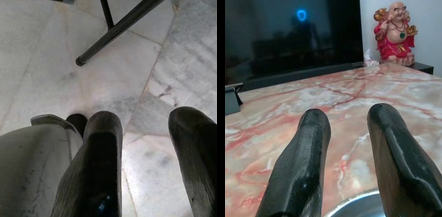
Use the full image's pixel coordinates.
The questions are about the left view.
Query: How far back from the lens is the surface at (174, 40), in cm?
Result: Around 61.8cm.
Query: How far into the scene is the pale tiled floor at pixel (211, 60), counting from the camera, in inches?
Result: I'd say 24.4in.
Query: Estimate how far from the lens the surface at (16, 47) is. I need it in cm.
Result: Depth: 62.6cm.
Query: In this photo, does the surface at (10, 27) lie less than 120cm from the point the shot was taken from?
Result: Yes
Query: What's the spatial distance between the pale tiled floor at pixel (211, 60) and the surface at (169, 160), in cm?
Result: Close to 30.5cm.
